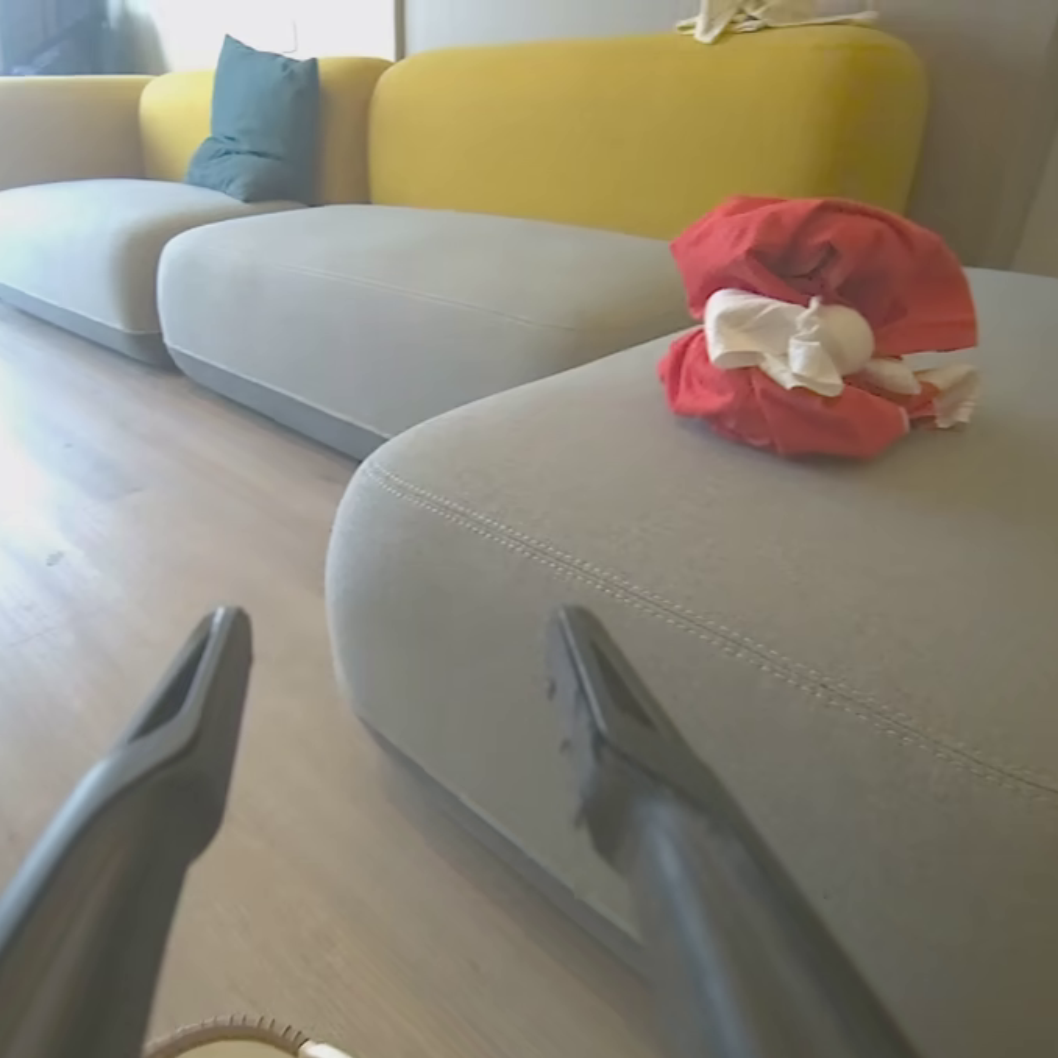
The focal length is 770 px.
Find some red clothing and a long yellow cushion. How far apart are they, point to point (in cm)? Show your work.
Red clothing: at (795, 252), depth ≈ 46.2 cm
Long yellow cushion: at (573, 130), depth ≈ 130.6 cm
Gap in the image plane ≈ 52.9 cm
Depth gap = 130.6 - 46.2 = 84.4 cm
Total distance = √(gap in the image plane² + depth gap²) = √(52.9² + 84.4²) = 99.6 cm
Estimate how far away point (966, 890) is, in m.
0.315
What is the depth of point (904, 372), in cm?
47.3
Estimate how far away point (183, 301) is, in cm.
146.3
